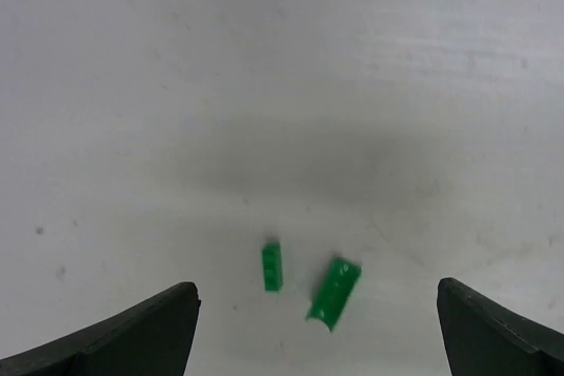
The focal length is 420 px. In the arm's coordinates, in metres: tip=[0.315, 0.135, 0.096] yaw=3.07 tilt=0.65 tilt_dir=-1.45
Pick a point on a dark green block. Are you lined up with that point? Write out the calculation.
Dark green block: pixel (342, 276)
Going straight down, the gripper lands at: (342, 237)
Offset right in the picture ~ 0.000 m
Offset up in the picture ~ -0.020 m
Picture right, in the arm's axes = (cos(yaw), sin(yaw)) = (cos(3.07), sin(3.07)) = (-0.997, 0.072)
Picture up, in the arm's axes = (-sin(yaw), cos(yaw)) = (-0.072, -0.997)
Move = offset right * picture right + offset up * picture up = 0.000 * (-0.997, 0.072) + (-0.020) * (-0.072, -0.997) = (0.001, 0.020) m
Goal = tip + move = (0.315, 0.135) + (0.001, 0.020) = (0.316, 0.155) m
Length of the move = sqrt(0.001**2 + 0.020**2) = 0.02002 m
Lined up (within 0.02 m)? 0.02002 >= 0.02, so no
